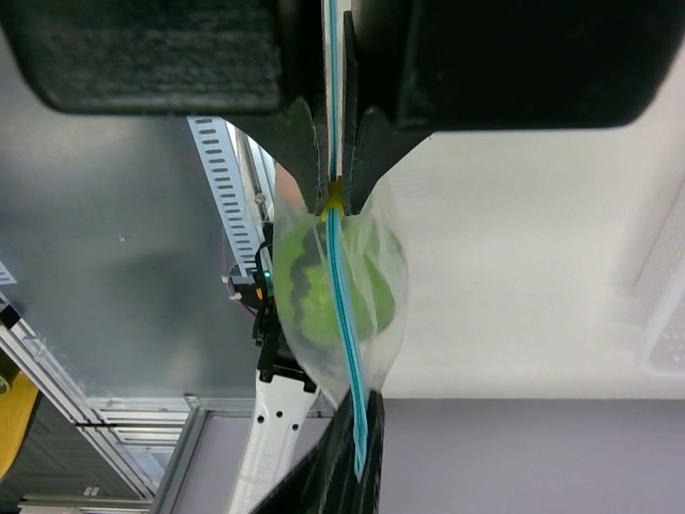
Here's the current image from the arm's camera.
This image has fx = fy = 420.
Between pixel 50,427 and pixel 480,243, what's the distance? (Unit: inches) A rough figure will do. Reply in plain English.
Measured point to point, pixel 50,427 and pixel 480,243 are 120 in apart.
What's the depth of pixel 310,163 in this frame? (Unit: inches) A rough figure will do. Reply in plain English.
Pixel 310,163 appears at a camera distance of 4 in.
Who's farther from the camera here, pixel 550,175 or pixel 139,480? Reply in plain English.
Between pixel 139,480 and pixel 550,175, the one that lies farther from the camera is pixel 139,480.
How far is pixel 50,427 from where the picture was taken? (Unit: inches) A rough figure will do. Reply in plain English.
From where the picture was taken, pixel 50,427 is about 101 in away.
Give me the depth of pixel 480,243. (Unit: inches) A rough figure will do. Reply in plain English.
Pixel 480,243 has a depth from the camera of 19 in.
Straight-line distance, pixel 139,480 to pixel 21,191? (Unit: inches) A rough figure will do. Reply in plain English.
Pixel 139,480 and pixel 21,191 sit about 31 in from each other.
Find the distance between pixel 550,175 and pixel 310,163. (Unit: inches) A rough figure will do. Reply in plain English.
In the real scene, pixel 550,175 and pixel 310,163 are separated by 16 in, point to point.
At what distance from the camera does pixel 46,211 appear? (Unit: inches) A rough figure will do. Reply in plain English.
Relative to the camera, pixel 46,211 sits at a depth of 20 in.
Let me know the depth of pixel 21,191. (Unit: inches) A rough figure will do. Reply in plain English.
From where the picture was taken, pixel 21,191 is about 20 in away.
